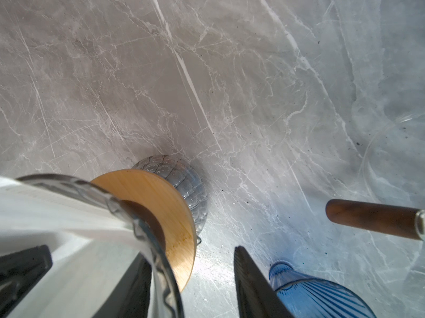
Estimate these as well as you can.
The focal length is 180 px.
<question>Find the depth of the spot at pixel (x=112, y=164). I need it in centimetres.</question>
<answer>23.4 centimetres</answer>
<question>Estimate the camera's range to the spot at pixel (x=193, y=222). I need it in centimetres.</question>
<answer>12.7 centimetres</answer>
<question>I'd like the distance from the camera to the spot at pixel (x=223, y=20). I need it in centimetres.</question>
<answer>22.0 centimetres</answer>
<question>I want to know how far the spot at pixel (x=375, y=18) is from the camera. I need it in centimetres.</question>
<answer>21.3 centimetres</answer>
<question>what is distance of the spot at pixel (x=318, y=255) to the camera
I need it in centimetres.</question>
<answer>22.5 centimetres</answer>
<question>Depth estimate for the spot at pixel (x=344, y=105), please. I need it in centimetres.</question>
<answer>21.8 centimetres</answer>
